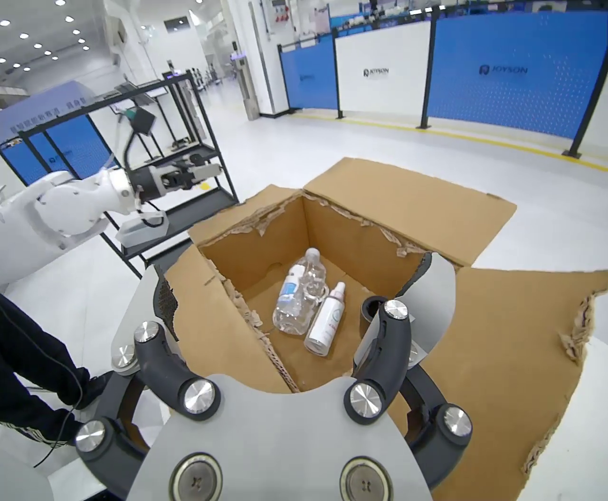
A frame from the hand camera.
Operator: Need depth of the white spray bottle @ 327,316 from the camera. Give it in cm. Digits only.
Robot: 36.0
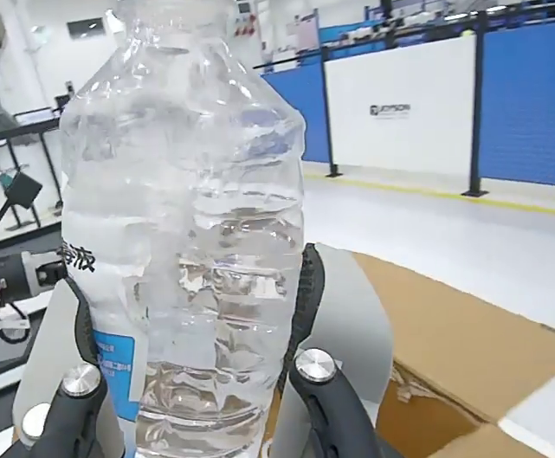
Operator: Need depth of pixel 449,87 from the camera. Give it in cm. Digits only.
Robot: 306.7
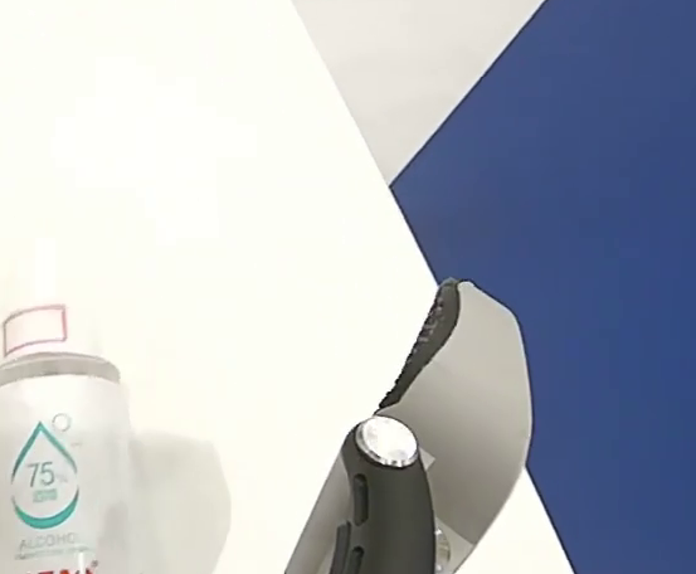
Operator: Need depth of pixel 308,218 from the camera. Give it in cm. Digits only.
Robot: 25.0
